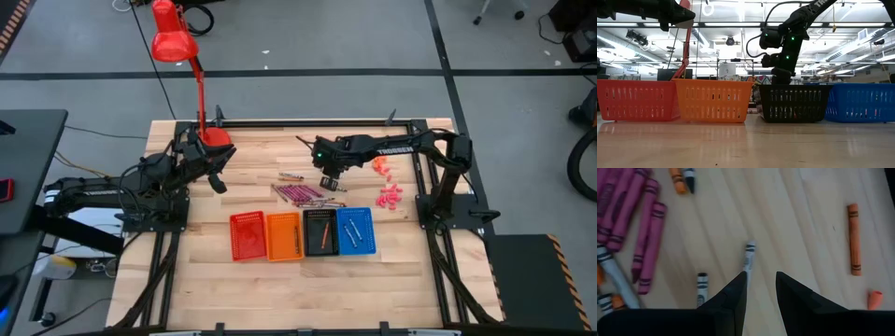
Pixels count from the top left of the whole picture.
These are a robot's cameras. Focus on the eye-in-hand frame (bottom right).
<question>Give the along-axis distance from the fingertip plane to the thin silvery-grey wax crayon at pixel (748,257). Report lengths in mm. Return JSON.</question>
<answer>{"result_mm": 44}</answer>
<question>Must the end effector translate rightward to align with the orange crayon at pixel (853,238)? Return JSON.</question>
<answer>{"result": true}</answer>
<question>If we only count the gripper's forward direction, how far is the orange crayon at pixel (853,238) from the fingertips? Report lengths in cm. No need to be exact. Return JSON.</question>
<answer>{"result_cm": 7}</answer>
